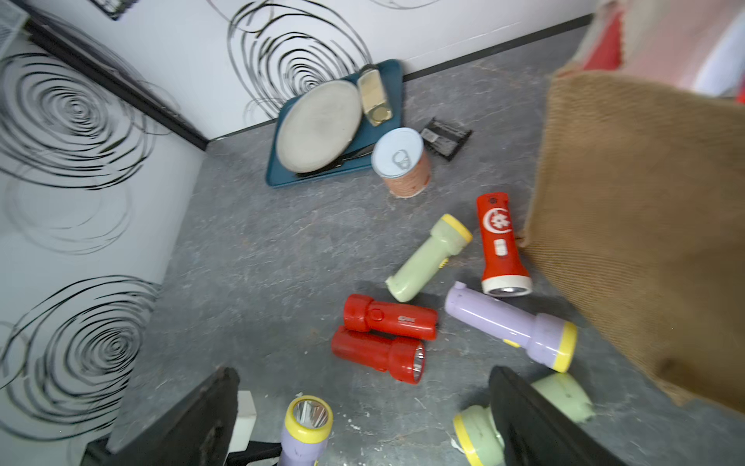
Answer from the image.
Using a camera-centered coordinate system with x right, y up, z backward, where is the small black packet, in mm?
(120, 133, -397)
